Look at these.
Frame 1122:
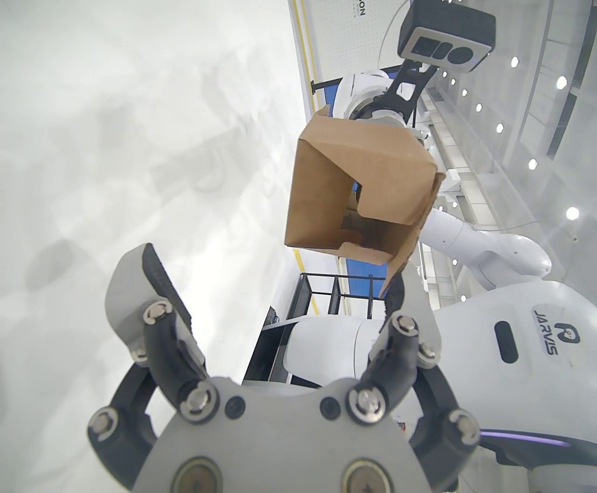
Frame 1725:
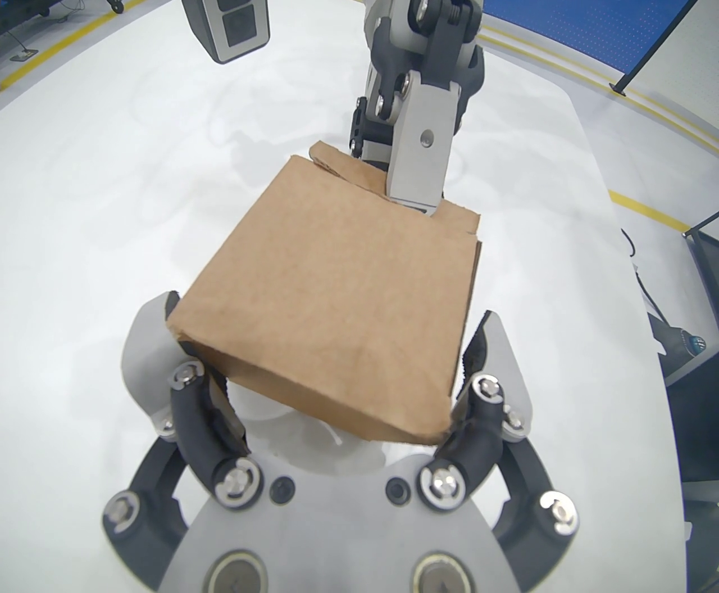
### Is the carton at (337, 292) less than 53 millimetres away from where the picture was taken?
No.

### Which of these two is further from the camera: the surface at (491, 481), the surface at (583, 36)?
The surface at (583, 36).

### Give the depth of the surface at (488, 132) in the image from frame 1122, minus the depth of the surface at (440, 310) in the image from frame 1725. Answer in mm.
4331 millimetres.

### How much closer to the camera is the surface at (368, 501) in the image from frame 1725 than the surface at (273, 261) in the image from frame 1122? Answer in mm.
416 millimetres.

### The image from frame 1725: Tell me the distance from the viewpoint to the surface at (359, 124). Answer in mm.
About 148 millimetres.

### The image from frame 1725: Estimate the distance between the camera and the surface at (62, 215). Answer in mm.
About 160 millimetres.

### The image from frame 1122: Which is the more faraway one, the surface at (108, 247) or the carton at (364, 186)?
The surface at (108, 247).

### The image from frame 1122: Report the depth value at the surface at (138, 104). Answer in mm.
About 180 millimetres.

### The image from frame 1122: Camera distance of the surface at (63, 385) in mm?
About 135 millimetres.

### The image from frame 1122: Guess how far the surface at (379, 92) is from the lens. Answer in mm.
About 259 millimetres.

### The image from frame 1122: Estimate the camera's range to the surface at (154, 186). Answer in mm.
About 200 millimetres.

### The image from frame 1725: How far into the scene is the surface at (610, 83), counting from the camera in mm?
About 2158 millimetres.

